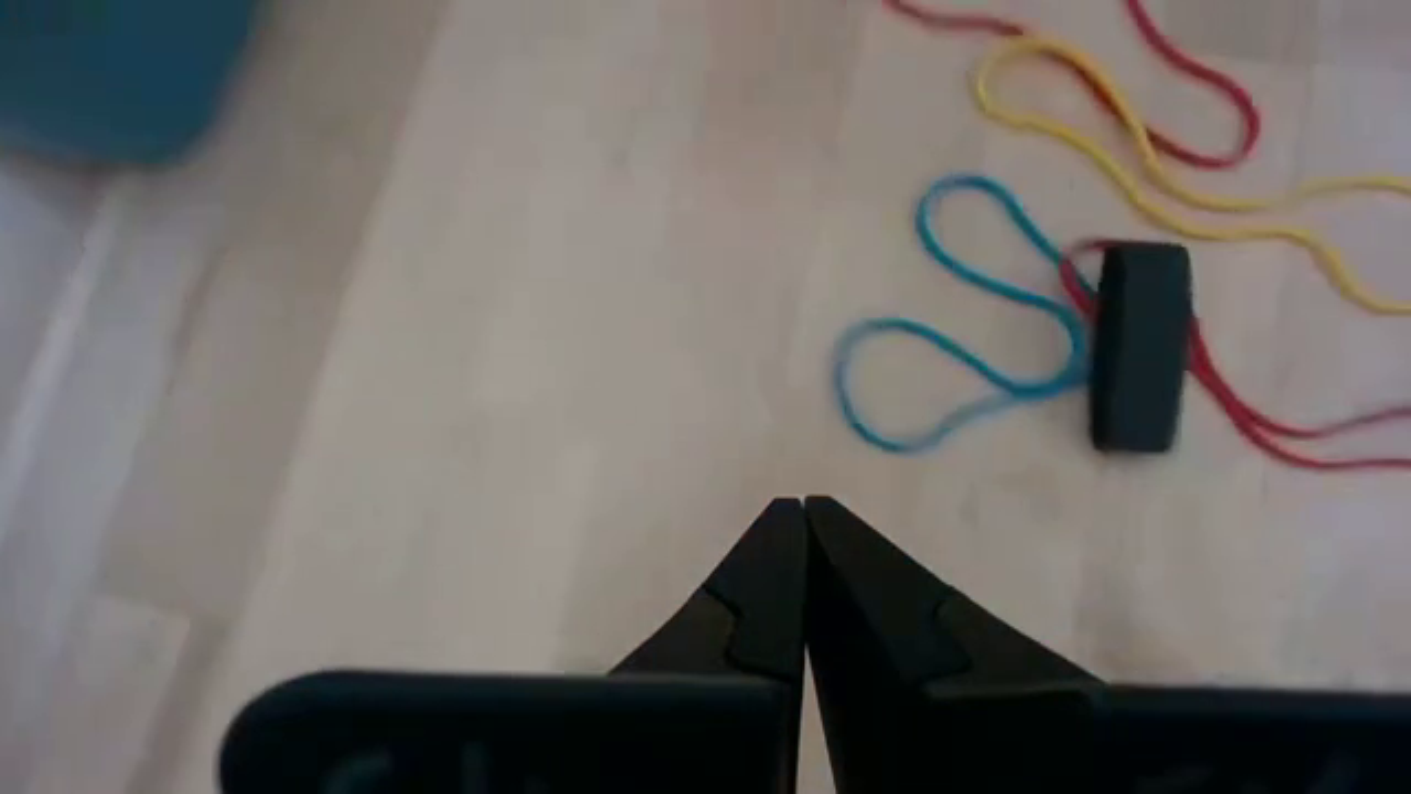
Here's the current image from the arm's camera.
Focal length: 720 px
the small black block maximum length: 5.8 cm
